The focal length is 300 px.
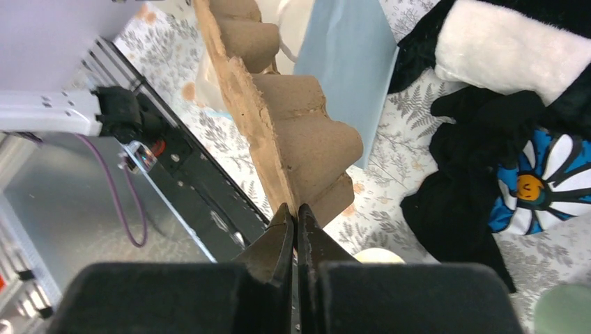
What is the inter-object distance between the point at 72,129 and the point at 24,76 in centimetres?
35.5

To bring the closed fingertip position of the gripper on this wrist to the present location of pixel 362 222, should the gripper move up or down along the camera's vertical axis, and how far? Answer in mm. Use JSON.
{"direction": "down", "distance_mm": 68}

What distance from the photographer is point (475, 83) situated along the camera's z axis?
0.403m

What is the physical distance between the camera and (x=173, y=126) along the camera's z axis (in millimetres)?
625

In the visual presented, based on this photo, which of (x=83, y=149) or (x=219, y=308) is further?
(x=83, y=149)

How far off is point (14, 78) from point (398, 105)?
81.5 centimetres

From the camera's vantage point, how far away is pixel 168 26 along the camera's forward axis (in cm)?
66.5

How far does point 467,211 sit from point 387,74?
9.02 inches

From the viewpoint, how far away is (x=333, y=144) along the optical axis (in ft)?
0.498

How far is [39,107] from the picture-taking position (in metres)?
0.431

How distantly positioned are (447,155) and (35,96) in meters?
0.606

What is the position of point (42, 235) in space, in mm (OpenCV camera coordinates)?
(-609, 155, 708)

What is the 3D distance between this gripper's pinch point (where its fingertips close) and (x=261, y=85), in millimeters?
63

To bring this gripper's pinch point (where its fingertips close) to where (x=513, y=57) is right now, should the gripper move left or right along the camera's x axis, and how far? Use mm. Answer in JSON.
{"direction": "right", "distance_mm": 244}

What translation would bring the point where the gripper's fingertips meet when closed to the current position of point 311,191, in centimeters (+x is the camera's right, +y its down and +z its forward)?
(0.7, -0.8, -1.0)

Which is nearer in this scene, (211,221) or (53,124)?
(53,124)

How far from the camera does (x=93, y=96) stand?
489mm

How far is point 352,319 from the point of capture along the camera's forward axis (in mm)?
29

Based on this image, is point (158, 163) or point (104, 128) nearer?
point (104, 128)

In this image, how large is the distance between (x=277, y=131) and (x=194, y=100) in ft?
1.775

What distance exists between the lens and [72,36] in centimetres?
67.7

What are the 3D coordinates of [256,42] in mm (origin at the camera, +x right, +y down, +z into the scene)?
(-27, -82, 191)

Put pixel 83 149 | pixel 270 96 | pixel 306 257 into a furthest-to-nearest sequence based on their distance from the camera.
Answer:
pixel 83 149 > pixel 270 96 > pixel 306 257

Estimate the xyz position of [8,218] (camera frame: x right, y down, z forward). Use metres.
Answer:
(-0.727, 0.121, 0.747)

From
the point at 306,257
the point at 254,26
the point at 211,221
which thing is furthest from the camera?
the point at 211,221

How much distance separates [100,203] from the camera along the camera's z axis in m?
0.666

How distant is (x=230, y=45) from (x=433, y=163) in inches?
15.76
